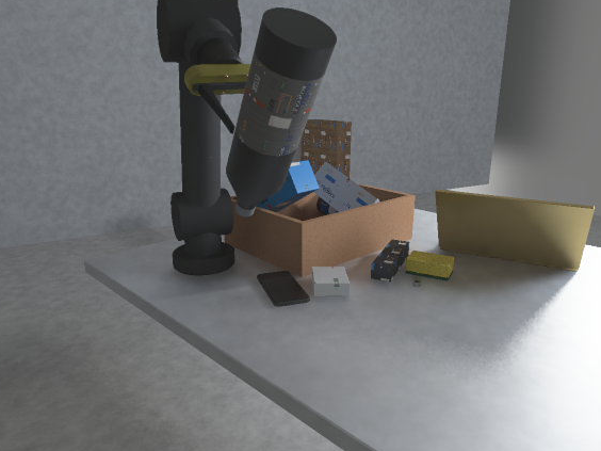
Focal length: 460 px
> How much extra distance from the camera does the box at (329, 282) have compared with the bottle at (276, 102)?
Estimated 0.361 metres.
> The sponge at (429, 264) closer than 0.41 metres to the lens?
no
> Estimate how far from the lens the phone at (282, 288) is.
Close to 0.923 metres.
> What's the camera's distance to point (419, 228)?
Somewhere near 1.340 metres.
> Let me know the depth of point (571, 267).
1.031 metres.
